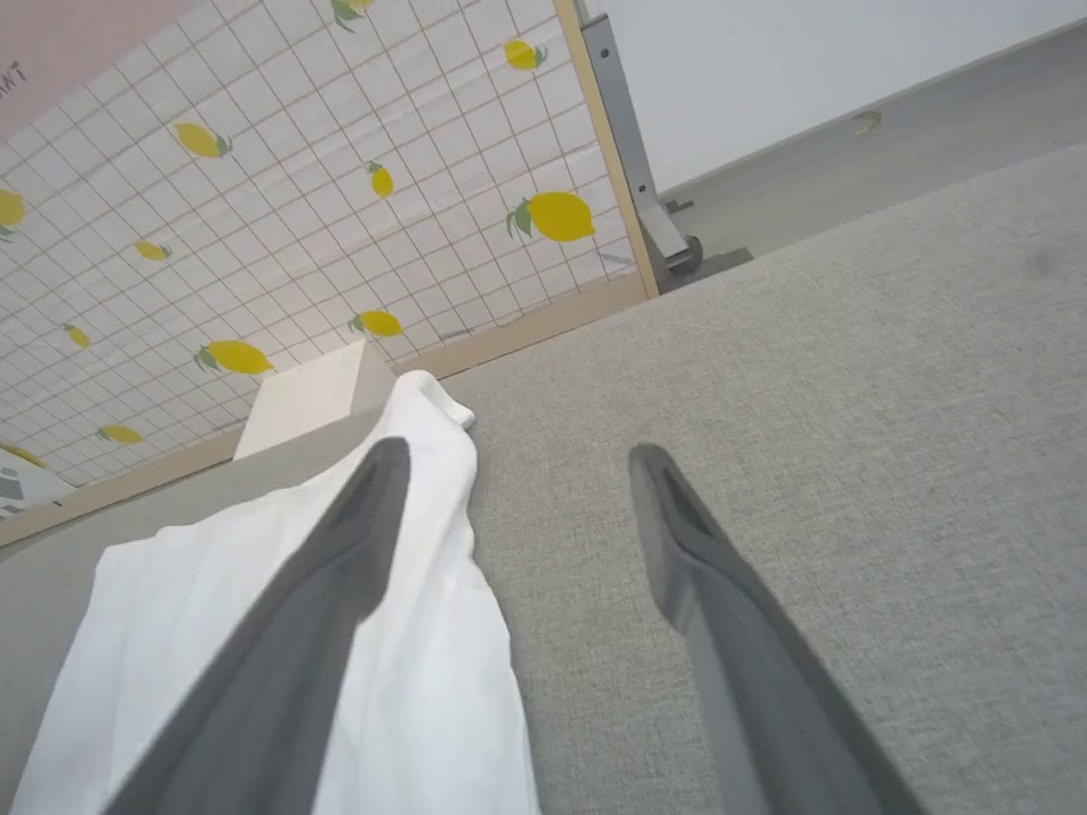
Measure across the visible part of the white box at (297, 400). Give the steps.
True span ≈ 25.2 cm
Edges: (248, 419), (387, 366)
Apparent span = sqrt((387 - 248)^2 + (419 - 366)^2) = 149 px
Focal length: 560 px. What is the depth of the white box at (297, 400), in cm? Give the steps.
Depth = focal length * true span / apparent span = 560 * 25.2 / 149 = 94.7 cm
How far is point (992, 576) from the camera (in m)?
0.176
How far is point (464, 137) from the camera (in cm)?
72.4
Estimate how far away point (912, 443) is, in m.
0.216
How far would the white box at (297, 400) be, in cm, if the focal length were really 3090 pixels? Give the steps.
Depth = focal length * true span / apparent span = 3090 * 25.2 / 149 = 522.6 cm
